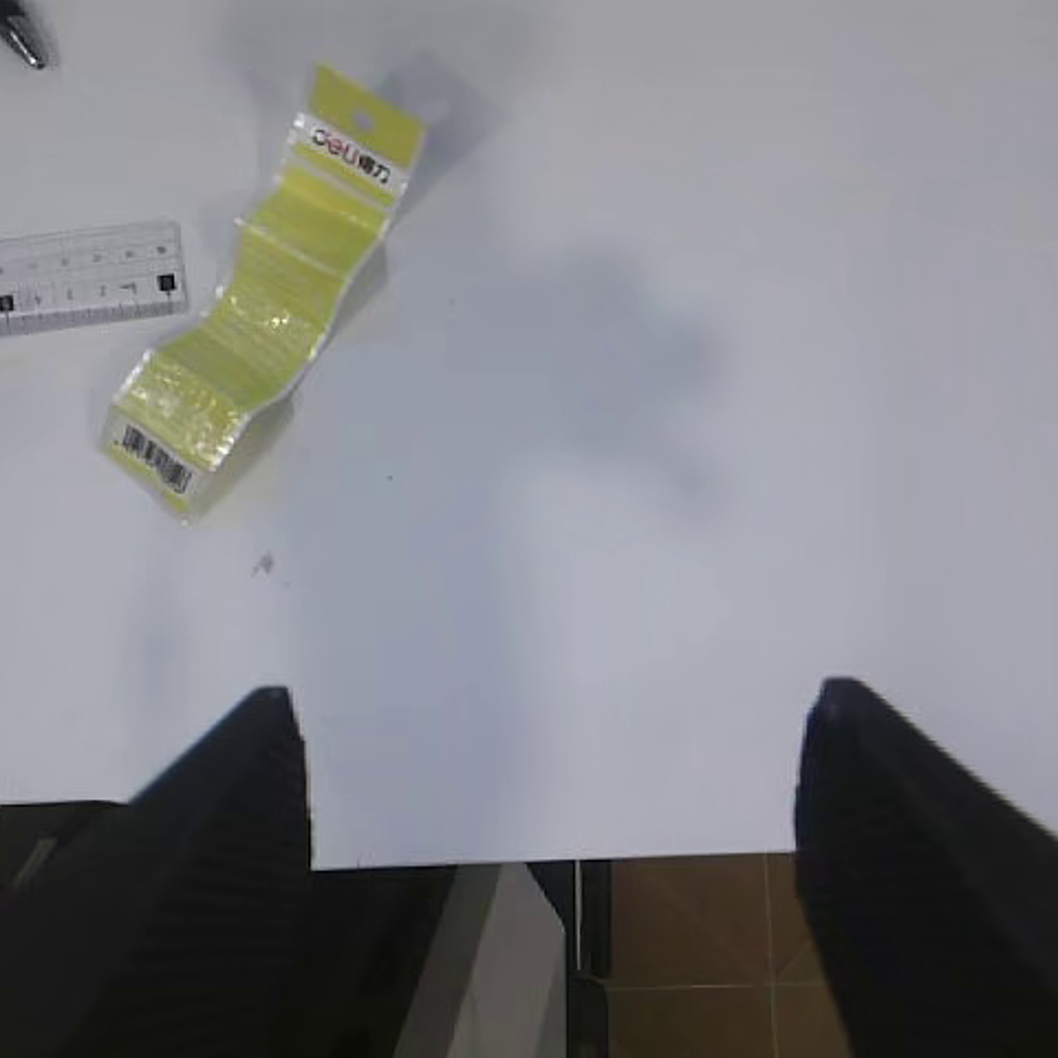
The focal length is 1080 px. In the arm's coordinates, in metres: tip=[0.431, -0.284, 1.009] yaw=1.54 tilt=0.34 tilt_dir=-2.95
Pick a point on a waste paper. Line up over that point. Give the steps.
Waste paper: at (258, 320)
Where the gripper would land: (588, 504)
Error right in the image ≈ -0.105 m
Error up in the image ≈ 0.059 m
Image right, in the arm's axes = (cos(yaw), sin(yaw)) = (cos(1.54), sin(1.54)) = (0.031, 1.000)
Image up, in the arm's axes = (-sin(yaw), cos(yaw)) = (-1.000, 0.031)
Move = error right · image right + error up · image up = -0.105 · (0.031, 1.000) + 0.059 · (-1.000, 0.031) = (-0.062, -0.103) m
Target = tip + move = (0.431, -0.284) + (-0.062, -0.103) = (0.369, -0.387) m
Distance to move = √((-0.062)² + (-0.103)²) = 0.120 m
Already lined up (within 0.02 m)? 0.120 ≥ 0.02, so no
